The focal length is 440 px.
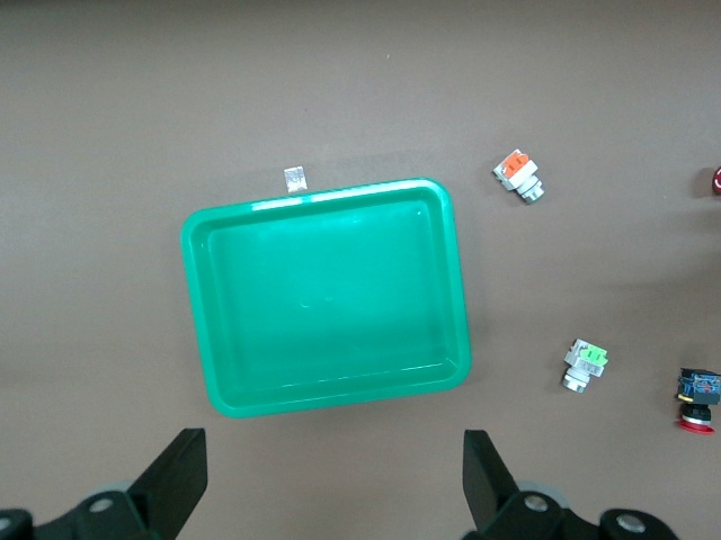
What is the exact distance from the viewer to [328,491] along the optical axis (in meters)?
0.583

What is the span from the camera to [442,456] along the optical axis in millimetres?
578

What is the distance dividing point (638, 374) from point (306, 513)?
478 millimetres

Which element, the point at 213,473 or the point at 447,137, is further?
the point at 213,473

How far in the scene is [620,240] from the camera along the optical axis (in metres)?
0.554

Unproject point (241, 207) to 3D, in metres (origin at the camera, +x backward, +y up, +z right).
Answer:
(-0.526, 0.081, -0.148)

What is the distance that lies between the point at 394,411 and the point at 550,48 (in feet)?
1.635

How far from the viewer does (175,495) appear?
0.125 metres

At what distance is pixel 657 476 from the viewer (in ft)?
1.901

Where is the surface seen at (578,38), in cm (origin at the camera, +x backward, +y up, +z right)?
(-53.4, 29.2, 26.5)

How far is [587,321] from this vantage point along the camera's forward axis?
0.563 metres

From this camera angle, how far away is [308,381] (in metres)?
0.570

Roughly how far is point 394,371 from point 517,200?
0.881 feet

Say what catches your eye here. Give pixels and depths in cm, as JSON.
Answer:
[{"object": "green tray", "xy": [328, 197], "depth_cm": 52.5}, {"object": "red cap", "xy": [697, 394], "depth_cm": 54.0}]

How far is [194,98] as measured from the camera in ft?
1.777

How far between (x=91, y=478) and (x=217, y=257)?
1.145 ft
